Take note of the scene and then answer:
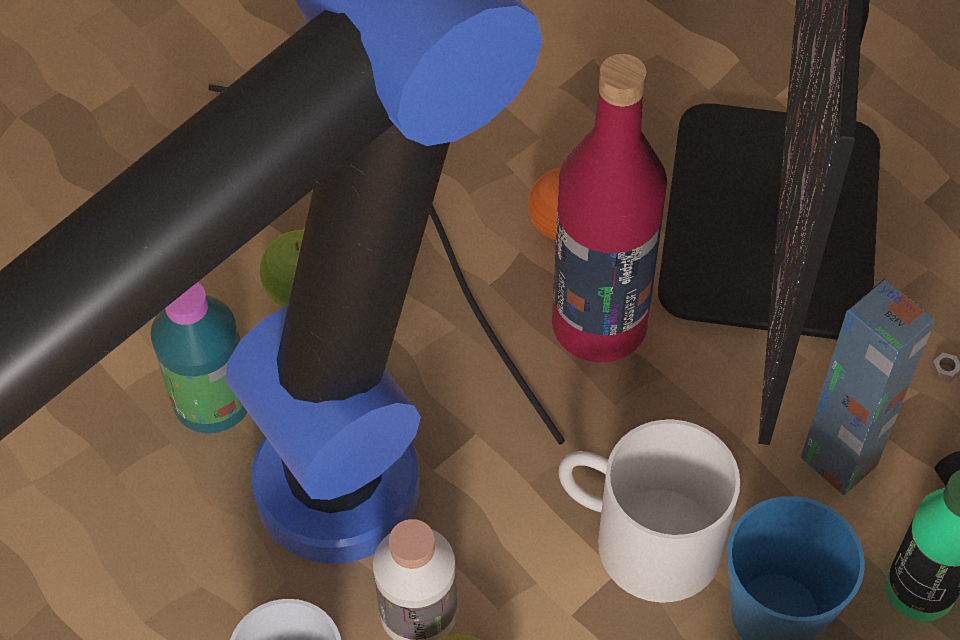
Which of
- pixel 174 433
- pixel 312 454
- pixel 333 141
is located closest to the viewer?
pixel 333 141

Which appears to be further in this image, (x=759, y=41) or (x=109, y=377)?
(x=759, y=41)

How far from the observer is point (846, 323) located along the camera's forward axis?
3.724ft

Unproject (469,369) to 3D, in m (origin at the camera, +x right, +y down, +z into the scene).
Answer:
(-0.008, 0.039, 1.343)

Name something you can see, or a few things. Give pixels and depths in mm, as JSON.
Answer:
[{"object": "monitor", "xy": [744, 203], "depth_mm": 1415}, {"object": "bottle", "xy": [608, 224], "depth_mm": 1190}]

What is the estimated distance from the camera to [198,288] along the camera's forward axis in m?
1.214

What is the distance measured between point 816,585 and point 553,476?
0.209 meters

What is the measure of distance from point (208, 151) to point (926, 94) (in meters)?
0.801

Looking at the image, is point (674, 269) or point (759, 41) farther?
point (759, 41)

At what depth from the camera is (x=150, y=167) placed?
2.968ft

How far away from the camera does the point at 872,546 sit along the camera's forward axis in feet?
4.128

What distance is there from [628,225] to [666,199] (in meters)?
0.246

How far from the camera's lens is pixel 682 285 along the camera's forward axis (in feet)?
4.500

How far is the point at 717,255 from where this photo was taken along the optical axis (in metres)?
1.387

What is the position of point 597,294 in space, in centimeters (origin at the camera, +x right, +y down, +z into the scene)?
(8.7, -1.9, 126.5)

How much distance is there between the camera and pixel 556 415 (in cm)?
132.0

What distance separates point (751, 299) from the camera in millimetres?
1364

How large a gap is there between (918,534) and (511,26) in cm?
47.7
